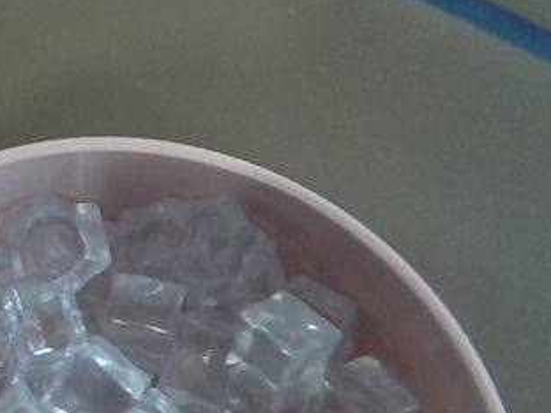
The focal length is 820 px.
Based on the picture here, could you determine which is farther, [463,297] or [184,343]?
[463,297]

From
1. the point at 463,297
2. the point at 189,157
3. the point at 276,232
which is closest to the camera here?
the point at 189,157

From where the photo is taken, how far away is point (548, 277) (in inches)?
11.83

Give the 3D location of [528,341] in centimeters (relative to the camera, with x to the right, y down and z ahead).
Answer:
(8.8, 4.8, 29.9)

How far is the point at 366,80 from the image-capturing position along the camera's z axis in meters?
0.302

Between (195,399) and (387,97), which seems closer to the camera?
(195,399)

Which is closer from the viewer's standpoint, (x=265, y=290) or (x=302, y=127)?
(x=265, y=290)

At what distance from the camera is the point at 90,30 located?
0.298m

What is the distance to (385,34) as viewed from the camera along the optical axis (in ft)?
0.996

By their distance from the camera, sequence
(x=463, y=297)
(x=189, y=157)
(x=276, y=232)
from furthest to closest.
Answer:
(x=463, y=297), (x=276, y=232), (x=189, y=157)

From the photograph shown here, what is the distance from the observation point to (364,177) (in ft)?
0.983

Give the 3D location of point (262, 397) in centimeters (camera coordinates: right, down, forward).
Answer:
(-0.4, 5.5, 23.2)

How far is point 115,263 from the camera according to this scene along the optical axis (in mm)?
240

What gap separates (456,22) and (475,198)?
63 mm

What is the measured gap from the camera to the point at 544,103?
304mm

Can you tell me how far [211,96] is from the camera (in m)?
0.299

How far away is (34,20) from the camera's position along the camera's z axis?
0.977 ft

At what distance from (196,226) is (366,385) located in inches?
2.68

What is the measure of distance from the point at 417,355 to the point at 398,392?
22mm

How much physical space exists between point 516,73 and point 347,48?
0.060 m

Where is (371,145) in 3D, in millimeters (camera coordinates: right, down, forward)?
(34, -22, 301)

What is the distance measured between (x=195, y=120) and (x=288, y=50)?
42 mm
